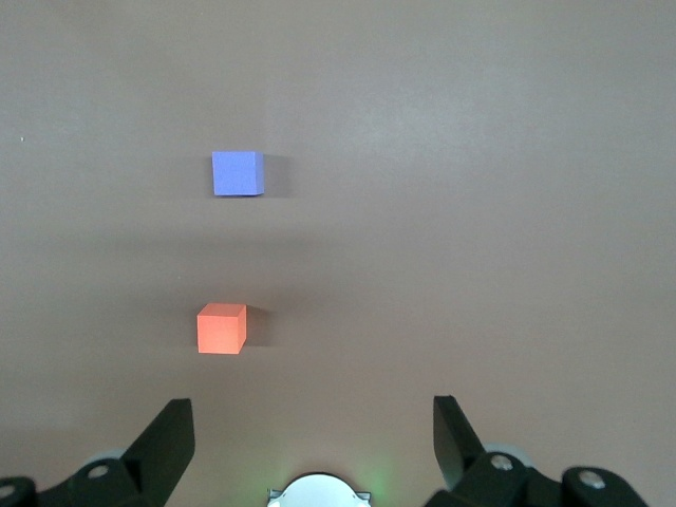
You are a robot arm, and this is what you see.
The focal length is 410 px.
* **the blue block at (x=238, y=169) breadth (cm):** 7
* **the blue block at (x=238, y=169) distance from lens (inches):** 22
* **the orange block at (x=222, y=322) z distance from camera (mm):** 611
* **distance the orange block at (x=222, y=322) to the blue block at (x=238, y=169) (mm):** 227
